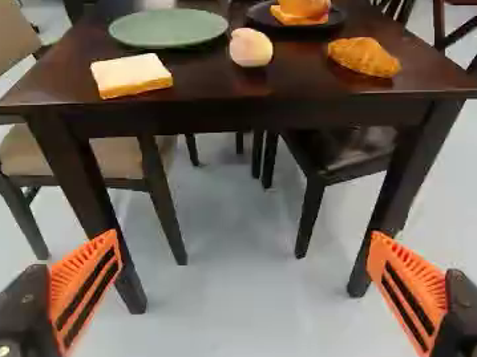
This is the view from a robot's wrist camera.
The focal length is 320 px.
Question: Measure the width of the croissant from the image. I need it in millimetres.
Answer: Around 55mm across.

Question: Which has more distance from the camera: the green plate or the croissant?
Answer: the green plate

Question: What is the maximum extent of the croissant (millimetres)?
Answer: Looks like 134mm.

